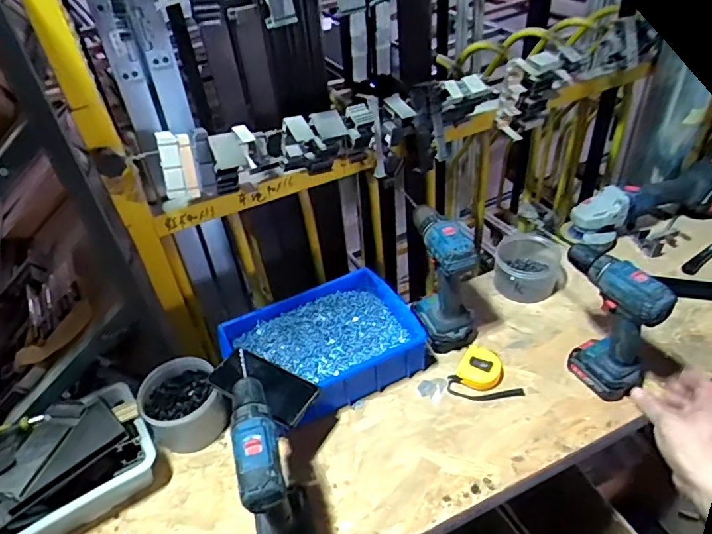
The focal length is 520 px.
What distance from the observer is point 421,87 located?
920 millimetres

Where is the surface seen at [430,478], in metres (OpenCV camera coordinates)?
(0.104, 0.295, 0.725)

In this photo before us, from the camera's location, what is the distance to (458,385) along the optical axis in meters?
0.824

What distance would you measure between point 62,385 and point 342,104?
670mm

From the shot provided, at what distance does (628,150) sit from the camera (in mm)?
1373

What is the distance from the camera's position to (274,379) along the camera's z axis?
0.768 meters

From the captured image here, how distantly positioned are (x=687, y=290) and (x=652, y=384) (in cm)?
22.6

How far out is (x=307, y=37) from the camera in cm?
94.2

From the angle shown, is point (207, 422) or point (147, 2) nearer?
point (147, 2)

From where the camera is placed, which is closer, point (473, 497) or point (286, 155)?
point (473, 497)

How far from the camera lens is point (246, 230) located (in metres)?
0.972

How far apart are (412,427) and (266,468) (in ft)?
1.040

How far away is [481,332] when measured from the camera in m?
0.897

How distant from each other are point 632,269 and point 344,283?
0.458 metres

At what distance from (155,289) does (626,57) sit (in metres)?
1.015

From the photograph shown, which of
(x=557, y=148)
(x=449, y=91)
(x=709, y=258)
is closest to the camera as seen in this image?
(x=449, y=91)

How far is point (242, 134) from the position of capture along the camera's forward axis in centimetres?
77.7

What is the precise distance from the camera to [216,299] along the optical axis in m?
1.079

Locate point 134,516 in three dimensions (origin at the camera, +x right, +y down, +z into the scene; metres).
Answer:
(-0.303, 0.342, 0.712)

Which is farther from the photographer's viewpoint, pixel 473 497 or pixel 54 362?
pixel 54 362

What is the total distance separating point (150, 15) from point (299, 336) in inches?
20.69

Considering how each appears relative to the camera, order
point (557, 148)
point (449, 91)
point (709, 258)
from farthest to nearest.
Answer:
1. point (557, 148)
2. point (709, 258)
3. point (449, 91)

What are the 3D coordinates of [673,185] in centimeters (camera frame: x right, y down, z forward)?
(62.9, -16.2, 102.9)
